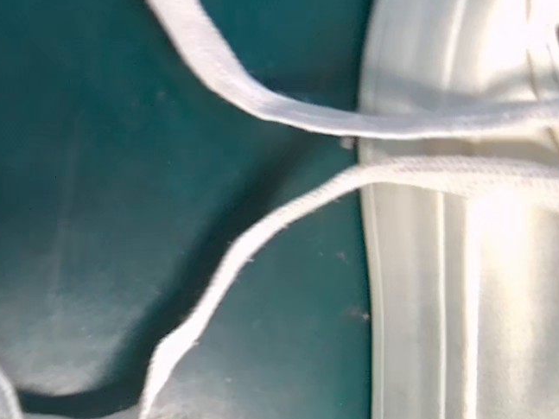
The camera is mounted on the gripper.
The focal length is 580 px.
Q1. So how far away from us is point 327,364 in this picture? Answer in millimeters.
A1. approx. 221mm

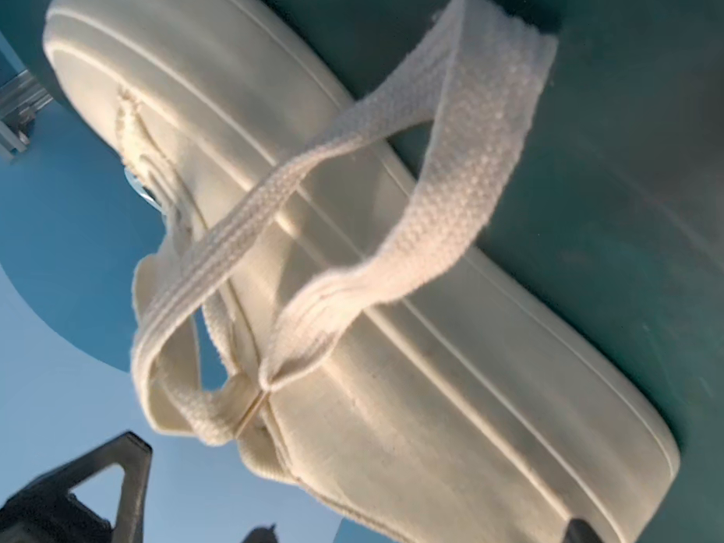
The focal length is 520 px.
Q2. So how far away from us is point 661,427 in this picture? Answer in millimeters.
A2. approx. 152mm

